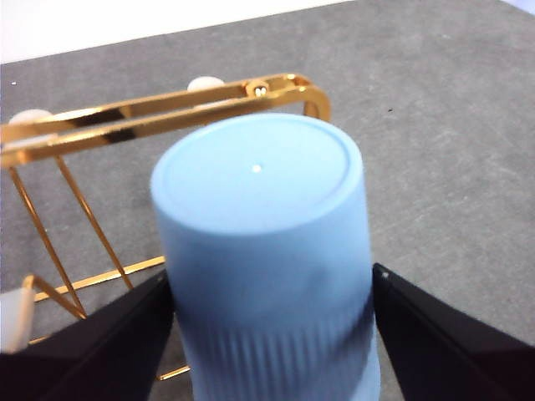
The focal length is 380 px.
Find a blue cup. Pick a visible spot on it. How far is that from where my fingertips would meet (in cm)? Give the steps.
Where the fingertips would meet: pixel (273, 277), depth ≈ 13.3 cm
Blue cup: pixel (259, 195), depth ≈ 8.9 cm
Forward = object depth − fingertip depth = 8.9 − 13.3 = -4.4 cm
Right of the fingertips ≈ -0.3 cm
Down from the fingertips ≈ -2.8 cm
Straight-line distance = √(forward² + right² + down²) = √((-4.4)² + (-0.3)² + (-2.8)²) = 5.2 cm
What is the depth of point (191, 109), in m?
0.124
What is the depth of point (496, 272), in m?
0.289
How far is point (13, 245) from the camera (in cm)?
30.4
